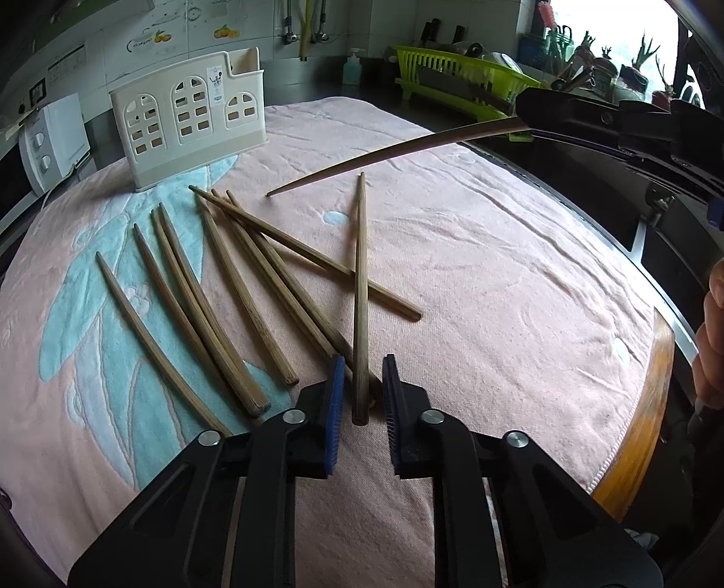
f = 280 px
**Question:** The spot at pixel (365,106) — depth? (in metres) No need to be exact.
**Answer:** 0.49 metres

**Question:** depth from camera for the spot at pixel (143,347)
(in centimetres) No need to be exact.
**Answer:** 13 centimetres

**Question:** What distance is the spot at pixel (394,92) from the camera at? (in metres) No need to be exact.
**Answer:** 0.79 metres

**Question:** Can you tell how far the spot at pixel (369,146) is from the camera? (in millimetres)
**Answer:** 326 millimetres

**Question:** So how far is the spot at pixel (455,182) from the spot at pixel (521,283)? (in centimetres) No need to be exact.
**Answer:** 15 centimetres

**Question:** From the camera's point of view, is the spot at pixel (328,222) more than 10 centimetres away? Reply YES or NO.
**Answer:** YES

